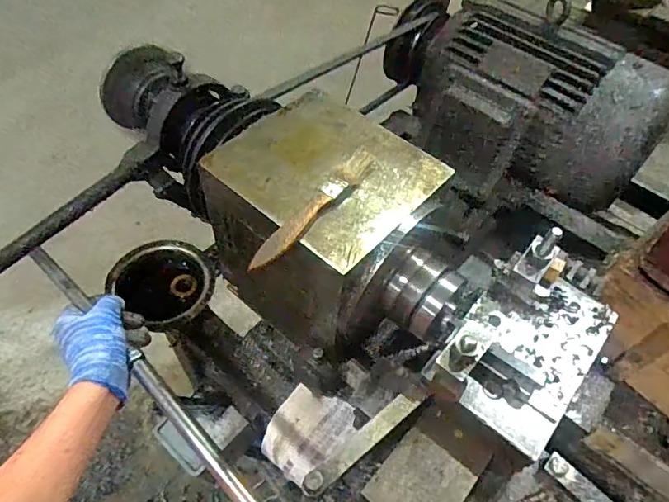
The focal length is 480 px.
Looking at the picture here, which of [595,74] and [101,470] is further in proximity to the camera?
[101,470]

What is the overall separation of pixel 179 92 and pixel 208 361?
1.170 feet

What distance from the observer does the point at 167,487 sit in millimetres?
1183

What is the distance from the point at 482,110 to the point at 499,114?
2.1cm

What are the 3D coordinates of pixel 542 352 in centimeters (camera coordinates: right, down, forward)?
(19.0, 9.3, 43.4)

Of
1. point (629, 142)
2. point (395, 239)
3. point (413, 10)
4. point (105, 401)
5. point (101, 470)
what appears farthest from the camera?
point (101, 470)

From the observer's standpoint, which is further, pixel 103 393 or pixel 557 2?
pixel 557 2

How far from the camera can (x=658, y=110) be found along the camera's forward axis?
0.533 m

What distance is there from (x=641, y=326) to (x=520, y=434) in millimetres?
277

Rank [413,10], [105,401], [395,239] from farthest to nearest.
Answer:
[413,10] > [105,401] > [395,239]

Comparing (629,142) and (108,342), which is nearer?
(108,342)

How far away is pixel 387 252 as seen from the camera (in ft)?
1.246

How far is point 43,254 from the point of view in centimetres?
51.2

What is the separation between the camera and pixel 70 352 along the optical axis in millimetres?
451

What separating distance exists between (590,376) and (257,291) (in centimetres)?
37.7

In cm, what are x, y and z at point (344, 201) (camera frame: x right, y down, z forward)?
(0.8, -4.1, 39.8)

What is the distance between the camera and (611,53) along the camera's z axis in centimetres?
56.6

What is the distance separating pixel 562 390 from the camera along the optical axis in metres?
0.414

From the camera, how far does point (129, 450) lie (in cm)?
122.5

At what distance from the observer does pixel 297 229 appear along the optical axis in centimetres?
37.2

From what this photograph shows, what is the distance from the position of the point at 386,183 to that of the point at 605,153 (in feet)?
1.016

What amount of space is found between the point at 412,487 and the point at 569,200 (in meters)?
0.402

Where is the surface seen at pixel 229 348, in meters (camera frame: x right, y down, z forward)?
(-0.144, 0.133, 0.652)
